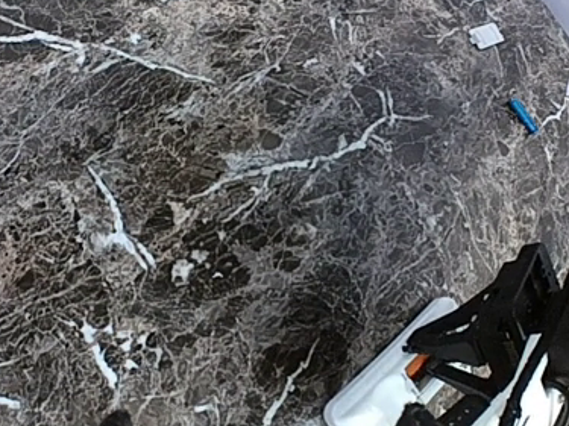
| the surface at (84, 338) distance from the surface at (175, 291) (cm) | 6.0 |
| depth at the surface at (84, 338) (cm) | 26.9 |
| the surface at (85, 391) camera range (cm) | 26.1 |
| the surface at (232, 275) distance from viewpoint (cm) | 31.8 |
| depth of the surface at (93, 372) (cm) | 26.6 |
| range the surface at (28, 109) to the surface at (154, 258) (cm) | 11.9 |
